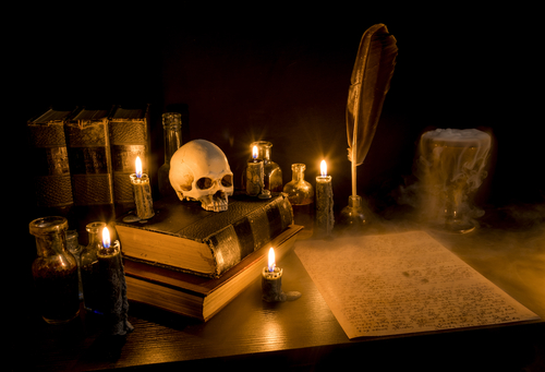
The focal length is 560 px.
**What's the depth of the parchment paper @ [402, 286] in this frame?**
630 millimeters

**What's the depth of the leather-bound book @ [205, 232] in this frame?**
583 millimeters

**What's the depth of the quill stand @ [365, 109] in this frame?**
771 millimeters

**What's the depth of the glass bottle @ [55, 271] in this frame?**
559 millimeters

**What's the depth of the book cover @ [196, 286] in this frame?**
559 millimeters

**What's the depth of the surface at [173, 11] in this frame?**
735 millimeters

